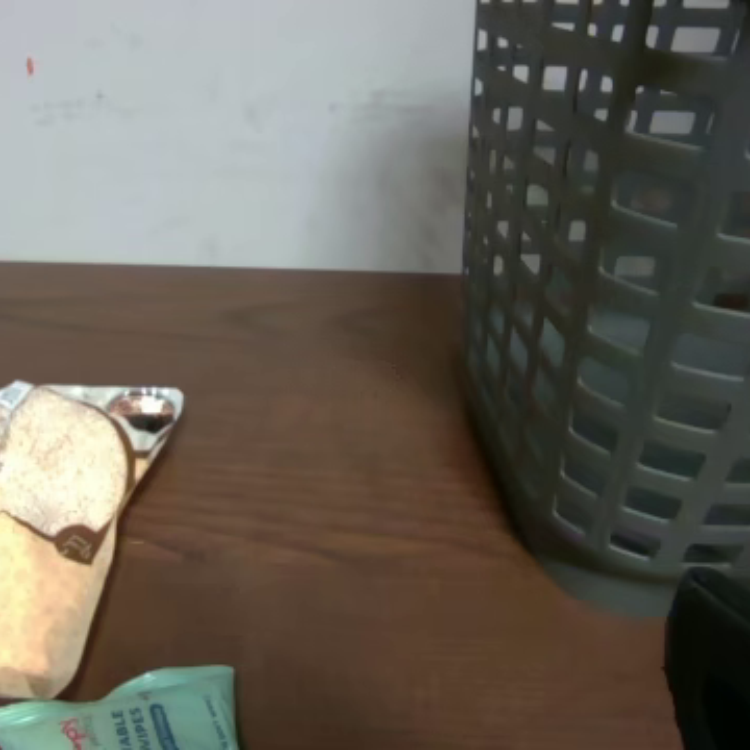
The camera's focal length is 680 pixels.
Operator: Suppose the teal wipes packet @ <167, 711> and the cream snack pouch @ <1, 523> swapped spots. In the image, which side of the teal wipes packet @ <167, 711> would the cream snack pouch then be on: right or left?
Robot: right
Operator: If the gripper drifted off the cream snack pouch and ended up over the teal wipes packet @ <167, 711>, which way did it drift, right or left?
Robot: right
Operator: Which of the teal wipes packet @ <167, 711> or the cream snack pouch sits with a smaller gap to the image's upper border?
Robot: the cream snack pouch
